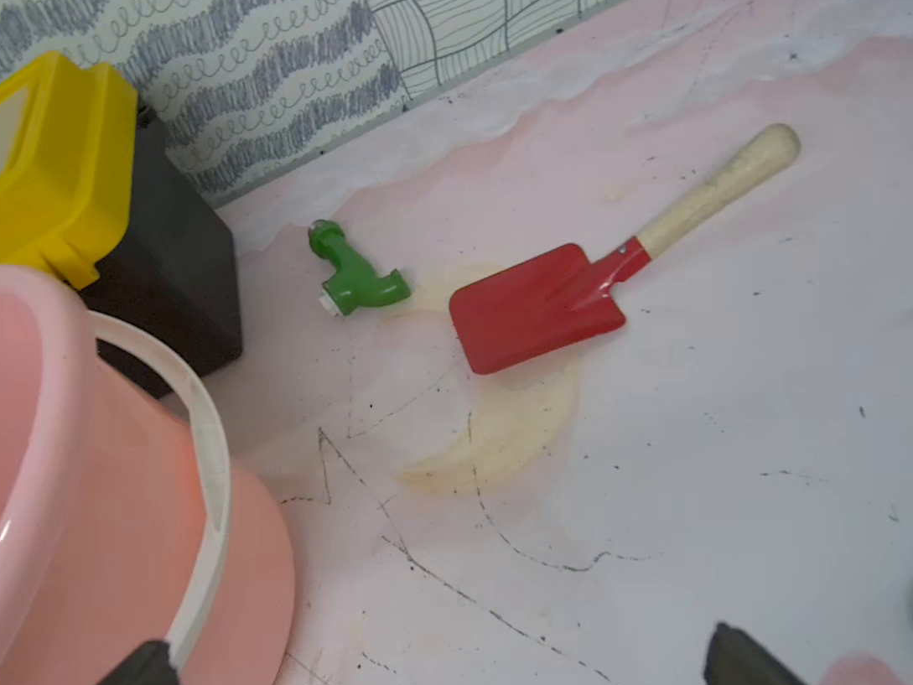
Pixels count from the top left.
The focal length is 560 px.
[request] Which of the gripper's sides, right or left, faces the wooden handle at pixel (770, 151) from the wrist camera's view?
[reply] right
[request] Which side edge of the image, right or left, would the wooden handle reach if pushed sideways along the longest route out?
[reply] left
